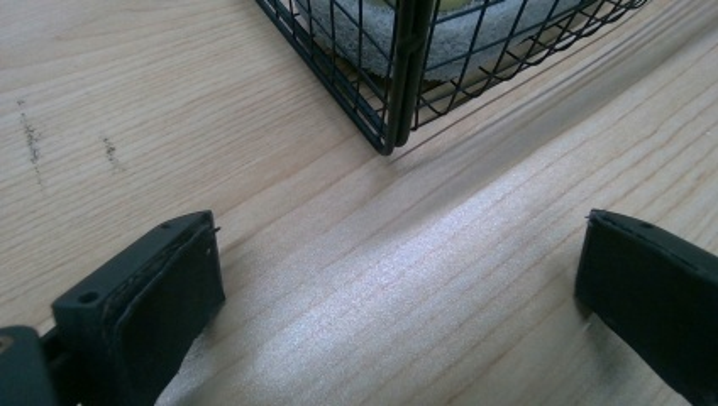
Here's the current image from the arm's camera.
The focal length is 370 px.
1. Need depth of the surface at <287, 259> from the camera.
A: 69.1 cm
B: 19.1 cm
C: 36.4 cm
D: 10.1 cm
D
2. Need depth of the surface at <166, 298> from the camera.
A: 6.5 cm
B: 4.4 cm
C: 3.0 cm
A
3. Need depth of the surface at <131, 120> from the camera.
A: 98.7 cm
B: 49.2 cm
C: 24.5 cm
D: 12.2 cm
D
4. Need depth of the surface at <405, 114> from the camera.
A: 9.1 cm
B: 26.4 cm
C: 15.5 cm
A
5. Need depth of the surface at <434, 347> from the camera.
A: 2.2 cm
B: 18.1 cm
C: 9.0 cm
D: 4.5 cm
C
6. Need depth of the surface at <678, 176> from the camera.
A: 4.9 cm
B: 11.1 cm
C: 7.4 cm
B
